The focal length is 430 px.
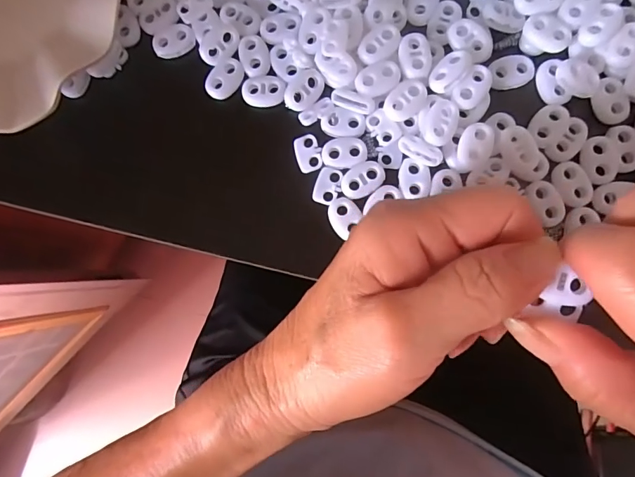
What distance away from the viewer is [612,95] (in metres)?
0.207

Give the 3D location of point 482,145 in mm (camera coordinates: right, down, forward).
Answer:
(77, -44, 202)

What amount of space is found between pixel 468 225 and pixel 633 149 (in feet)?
0.406

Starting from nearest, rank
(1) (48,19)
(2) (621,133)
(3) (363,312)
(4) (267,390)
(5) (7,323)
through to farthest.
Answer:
(3) (363,312) < (4) (267,390) < (2) (621,133) < (1) (48,19) < (5) (7,323)

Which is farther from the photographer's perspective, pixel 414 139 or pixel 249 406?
pixel 414 139

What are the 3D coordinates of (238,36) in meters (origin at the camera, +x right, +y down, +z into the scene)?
(-0.041, -0.104, 0.223)

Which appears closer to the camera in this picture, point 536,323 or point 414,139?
point 536,323

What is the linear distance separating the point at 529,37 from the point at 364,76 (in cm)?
8.2

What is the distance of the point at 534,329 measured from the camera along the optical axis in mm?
139

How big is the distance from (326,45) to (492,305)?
0.149 meters

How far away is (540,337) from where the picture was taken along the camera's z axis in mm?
139

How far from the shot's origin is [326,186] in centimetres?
21.6

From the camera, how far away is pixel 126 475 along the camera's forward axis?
0.576 feet

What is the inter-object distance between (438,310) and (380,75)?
0.428 ft

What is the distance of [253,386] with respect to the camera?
0.527 feet

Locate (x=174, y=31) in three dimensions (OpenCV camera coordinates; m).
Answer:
(-0.075, -0.108, 0.226)

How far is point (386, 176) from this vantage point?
21.3 cm

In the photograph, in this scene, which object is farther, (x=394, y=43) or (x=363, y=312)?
(x=394, y=43)

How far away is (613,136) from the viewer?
0.675 ft

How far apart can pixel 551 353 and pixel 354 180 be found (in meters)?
0.115

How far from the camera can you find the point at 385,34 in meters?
0.211

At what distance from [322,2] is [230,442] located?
0.669 ft

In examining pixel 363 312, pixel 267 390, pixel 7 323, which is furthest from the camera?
pixel 7 323
